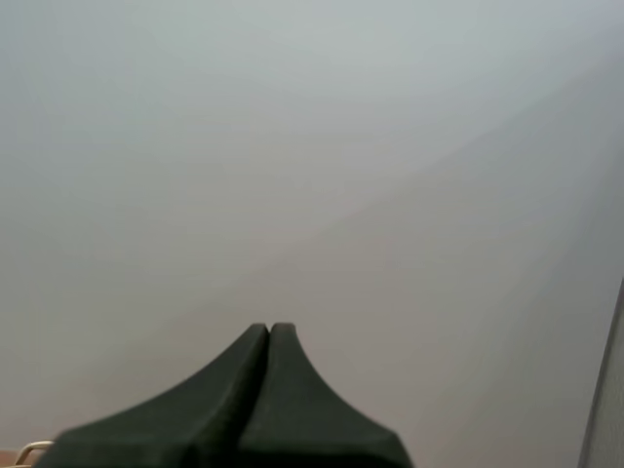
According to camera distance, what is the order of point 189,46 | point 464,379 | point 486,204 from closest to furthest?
point 189,46 → point 486,204 → point 464,379

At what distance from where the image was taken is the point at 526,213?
459 mm

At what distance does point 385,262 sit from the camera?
46.7cm

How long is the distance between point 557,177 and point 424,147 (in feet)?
0.549

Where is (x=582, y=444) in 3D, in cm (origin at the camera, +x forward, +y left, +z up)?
(51.4, -36.8, -28.3)

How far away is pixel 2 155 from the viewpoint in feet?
1.463

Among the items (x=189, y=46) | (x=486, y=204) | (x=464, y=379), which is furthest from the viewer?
(x=464, y=379)

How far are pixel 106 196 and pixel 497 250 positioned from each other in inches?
18.98

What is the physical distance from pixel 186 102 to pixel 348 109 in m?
0.187

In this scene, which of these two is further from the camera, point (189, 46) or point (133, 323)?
point (133, 323)

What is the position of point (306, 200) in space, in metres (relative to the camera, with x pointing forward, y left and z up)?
(0.454, 0.009, 0.045)

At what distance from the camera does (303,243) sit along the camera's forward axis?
0.462 m

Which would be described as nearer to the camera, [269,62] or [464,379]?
[269,62]

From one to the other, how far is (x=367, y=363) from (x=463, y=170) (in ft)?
0.885

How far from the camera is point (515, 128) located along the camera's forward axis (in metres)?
0.442

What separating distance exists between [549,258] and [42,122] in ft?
2.085

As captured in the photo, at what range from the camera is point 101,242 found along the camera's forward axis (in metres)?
0.462

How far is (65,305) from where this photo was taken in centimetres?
47.5

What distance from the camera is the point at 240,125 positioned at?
43.8 centimetres

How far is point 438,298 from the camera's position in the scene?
475mm

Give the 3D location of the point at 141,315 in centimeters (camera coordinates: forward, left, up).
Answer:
(47.7, 21.9, -9.8)

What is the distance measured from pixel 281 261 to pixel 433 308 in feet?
0.659

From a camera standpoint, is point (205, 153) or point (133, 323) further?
point (133, 323)
